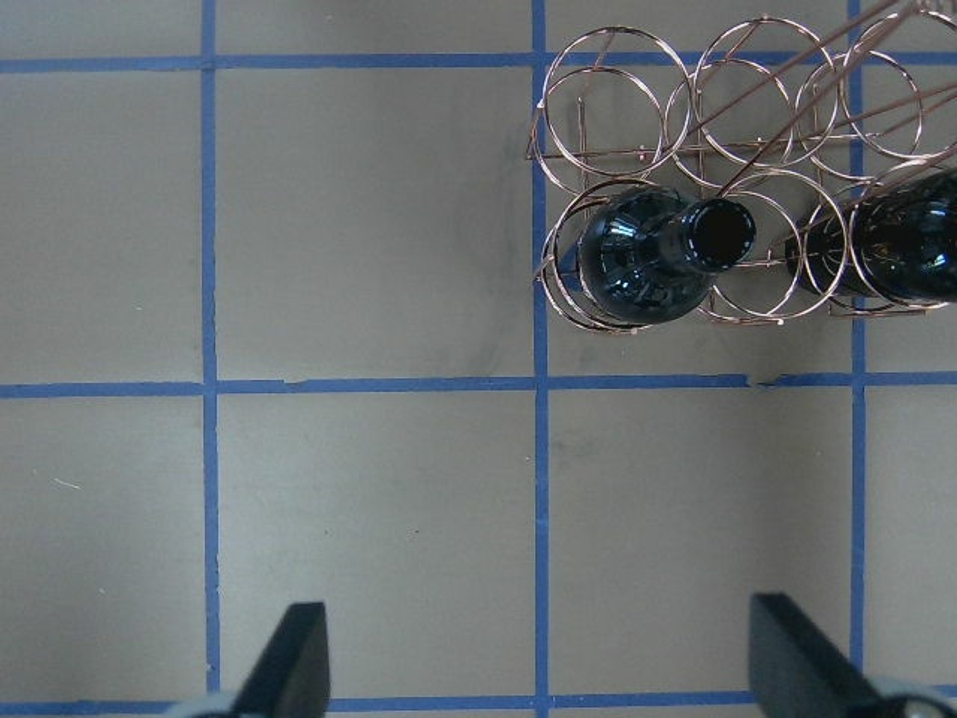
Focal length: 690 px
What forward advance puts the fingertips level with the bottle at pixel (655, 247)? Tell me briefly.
16.0 centimetres or so.
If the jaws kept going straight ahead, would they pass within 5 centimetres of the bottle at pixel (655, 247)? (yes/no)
no
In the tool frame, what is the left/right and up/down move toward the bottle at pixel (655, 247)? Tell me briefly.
Go 6.5 centimetres right and 9.5 centimetres up.
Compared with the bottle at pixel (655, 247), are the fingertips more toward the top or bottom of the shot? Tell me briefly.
The fingertips are nearer the bottom of the shot than the bottle at pixel (655, 247).
